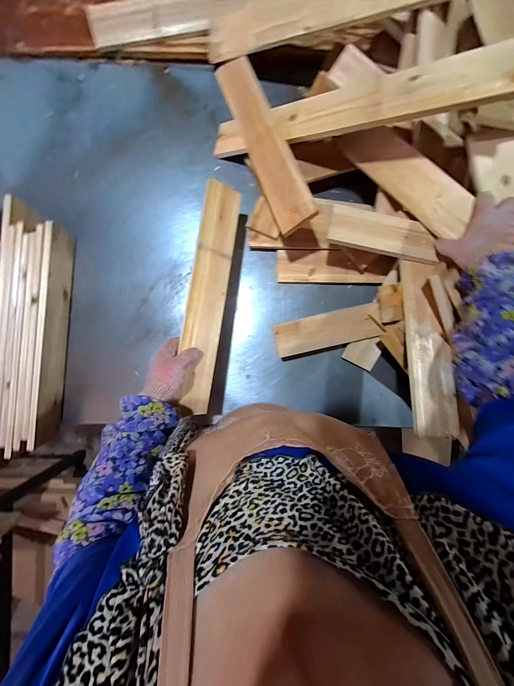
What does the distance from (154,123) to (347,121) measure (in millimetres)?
495

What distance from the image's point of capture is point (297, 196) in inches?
19.16

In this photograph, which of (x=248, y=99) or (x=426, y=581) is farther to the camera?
(x=248, y=99)

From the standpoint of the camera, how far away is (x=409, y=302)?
50.8 cm

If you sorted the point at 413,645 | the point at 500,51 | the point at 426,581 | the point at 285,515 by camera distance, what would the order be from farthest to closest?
the point at 500,51 > the point at 285,515 > the point at 426,581 > the point at 413,645

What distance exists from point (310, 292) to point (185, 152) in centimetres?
48.8

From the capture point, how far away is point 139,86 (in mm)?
620

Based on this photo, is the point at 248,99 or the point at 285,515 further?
the point at 248,99

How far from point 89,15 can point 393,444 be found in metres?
1.30

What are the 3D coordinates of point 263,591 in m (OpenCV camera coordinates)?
(0.004, 0.160, 0.160)

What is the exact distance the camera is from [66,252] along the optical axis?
592mm

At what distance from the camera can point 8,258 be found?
1.788 ft

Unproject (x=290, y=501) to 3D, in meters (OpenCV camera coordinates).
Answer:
(0.029, 0.137, 0.214)

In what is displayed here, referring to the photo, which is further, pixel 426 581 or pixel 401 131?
pixel 401 131

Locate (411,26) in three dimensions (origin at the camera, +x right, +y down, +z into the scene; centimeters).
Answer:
(30.2, -62.0, 48.5)

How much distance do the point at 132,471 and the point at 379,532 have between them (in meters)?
0.35

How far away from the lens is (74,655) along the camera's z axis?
14.8 centimetres

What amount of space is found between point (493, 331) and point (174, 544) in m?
0.45

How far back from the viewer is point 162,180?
652 millimetres

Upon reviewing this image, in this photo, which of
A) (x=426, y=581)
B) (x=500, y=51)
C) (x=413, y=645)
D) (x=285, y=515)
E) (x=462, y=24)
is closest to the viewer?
(x=413, y=645)

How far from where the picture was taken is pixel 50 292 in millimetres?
557

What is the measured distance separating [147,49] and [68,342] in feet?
2.42

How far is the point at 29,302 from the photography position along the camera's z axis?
550 mm
